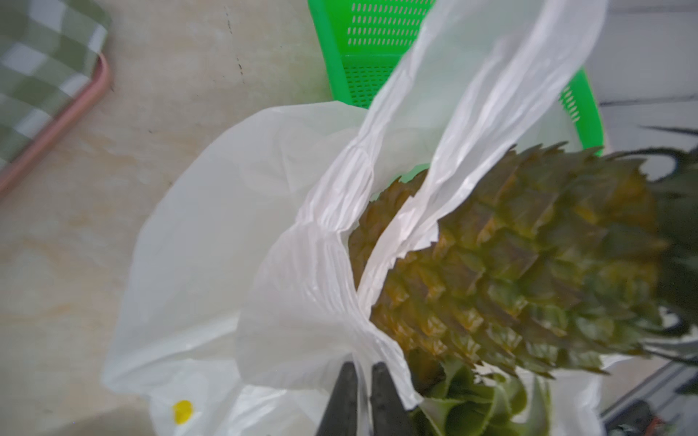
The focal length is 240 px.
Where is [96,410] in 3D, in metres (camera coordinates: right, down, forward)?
(-0.214, 0.136, 0.199)

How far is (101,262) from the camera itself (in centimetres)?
21.6

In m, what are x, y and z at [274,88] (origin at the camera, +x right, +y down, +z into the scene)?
(-0.100, -0.161, 0.294)

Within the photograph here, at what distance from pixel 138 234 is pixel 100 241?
0.028 m

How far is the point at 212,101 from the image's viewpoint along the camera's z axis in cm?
26.9

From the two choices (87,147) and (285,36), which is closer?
(87,147)

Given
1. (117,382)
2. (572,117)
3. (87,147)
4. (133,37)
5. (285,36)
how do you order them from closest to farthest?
(117,382), (87,147), (133,37), (285,36), (572,117)

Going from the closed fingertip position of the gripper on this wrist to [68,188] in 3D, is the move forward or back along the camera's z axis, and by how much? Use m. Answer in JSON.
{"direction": "forward", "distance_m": 0.121}

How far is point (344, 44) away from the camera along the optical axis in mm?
306

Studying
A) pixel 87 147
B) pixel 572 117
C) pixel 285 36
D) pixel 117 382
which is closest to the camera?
pixel 117 382

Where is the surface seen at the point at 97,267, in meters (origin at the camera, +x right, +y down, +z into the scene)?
(-0.228, 0.030, 0.214)

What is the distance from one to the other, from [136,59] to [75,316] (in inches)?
9.36

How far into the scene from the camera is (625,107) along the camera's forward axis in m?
0.508

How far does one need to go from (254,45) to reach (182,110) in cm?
11.5

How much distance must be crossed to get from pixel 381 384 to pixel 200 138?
0.938 feet

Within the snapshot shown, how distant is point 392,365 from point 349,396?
2.1 cm

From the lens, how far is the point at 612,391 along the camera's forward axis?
1.313ft

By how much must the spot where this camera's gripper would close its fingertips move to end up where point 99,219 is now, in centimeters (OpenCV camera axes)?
(-23.3, -6.0, 12.5)

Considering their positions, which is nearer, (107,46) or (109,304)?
(109,304)

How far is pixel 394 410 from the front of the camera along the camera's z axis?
6.8 centimetres

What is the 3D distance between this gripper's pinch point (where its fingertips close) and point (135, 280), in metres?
0.238

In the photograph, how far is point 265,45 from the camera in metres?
0.299

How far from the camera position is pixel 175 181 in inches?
9.63

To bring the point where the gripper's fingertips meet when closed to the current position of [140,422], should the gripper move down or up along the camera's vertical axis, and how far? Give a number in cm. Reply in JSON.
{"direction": "down", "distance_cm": 10.1}

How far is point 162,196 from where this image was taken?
0.783ft

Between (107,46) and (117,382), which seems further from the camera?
(107,46)

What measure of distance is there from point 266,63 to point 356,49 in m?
0.116
